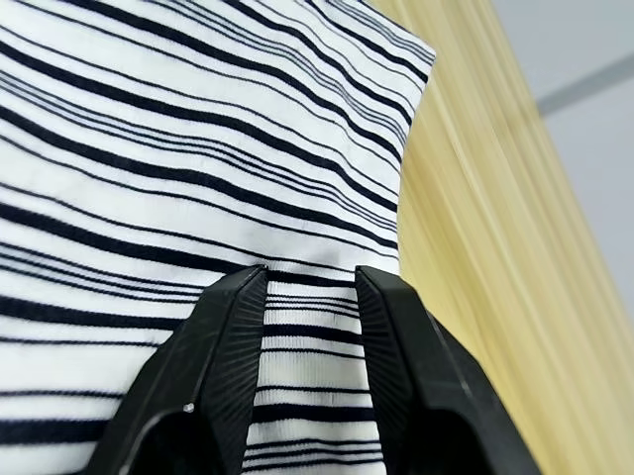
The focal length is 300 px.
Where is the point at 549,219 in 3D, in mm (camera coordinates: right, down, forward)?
(227, -35, 293)

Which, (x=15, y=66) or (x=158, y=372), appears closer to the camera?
(x=158, y=372)

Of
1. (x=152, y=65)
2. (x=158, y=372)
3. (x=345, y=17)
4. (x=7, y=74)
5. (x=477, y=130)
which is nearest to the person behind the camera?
(x=158, y=372)

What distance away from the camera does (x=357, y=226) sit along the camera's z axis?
126mm

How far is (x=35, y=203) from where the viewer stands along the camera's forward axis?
0.075 m

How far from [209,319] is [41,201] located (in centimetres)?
5.4

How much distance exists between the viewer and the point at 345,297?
0.113 m

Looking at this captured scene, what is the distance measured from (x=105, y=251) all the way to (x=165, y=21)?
0.276ft

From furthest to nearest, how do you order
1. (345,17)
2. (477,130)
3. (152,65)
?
(477,130), (345,17), (152,65)

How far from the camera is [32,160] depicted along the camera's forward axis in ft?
0.252

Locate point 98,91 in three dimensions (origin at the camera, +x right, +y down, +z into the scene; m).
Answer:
(-0.066, -0.050, 0.091)

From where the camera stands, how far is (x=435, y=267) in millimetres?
153

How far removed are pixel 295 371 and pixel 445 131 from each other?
18.3 cm

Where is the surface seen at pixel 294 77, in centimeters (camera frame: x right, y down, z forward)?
(-0.9, -7.6, 12.9)

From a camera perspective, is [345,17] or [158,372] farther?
[345,17]

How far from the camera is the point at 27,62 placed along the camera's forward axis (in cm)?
8.3

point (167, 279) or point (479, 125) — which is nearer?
point (167, 279)

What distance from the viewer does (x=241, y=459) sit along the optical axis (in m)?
0.071

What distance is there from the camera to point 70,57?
8.9 centimetres

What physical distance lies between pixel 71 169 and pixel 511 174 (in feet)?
0.983

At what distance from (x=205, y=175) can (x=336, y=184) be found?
0.052 meters

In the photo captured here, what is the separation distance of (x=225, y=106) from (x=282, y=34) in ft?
0.162

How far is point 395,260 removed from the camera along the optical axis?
0.133m
